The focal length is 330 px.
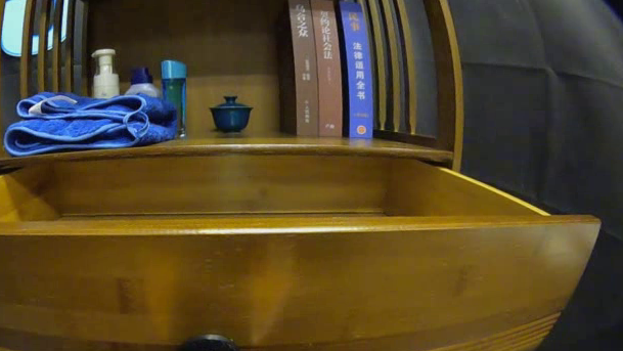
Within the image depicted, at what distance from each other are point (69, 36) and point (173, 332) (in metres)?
0.620

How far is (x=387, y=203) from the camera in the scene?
487 millimetres

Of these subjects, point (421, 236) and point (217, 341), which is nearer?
point (217, 341)

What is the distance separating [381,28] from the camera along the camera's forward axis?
53.0 cm

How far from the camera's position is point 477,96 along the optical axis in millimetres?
890

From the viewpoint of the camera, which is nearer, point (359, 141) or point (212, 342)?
point (212, 342)

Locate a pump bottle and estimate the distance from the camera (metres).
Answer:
(103, 74), 0.456 metres

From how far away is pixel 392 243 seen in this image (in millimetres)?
142

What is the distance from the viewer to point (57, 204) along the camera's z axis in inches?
14.28

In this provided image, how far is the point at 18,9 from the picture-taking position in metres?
0.662

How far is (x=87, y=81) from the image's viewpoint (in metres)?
0.540

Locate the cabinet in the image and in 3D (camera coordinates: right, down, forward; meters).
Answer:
(217,33), at (-0.163, -0.337, 0.608)

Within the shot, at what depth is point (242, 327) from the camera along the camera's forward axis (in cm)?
13.2

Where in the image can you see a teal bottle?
(173, 94)

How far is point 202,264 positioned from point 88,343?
0.081 meters

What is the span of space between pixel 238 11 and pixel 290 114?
295 millimetres

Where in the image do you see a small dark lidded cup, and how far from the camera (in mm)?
[230,115], 531 mm

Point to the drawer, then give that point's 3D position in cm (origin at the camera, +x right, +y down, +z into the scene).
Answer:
[222, 202], at (-11.6, 3.9, 42.6)

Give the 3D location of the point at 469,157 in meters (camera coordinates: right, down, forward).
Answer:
(0.482, -0.082, 0.935)

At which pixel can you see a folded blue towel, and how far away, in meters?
(88, 123), 0.285 meters

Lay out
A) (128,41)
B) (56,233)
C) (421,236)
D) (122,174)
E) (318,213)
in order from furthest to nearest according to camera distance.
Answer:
(128,41) > (318,213) > (122,174) > (421,236) > (56,233)

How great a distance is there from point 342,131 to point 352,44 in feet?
0.543

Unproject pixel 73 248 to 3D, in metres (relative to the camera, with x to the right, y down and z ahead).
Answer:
(-0.097, 0.032, 0.110)
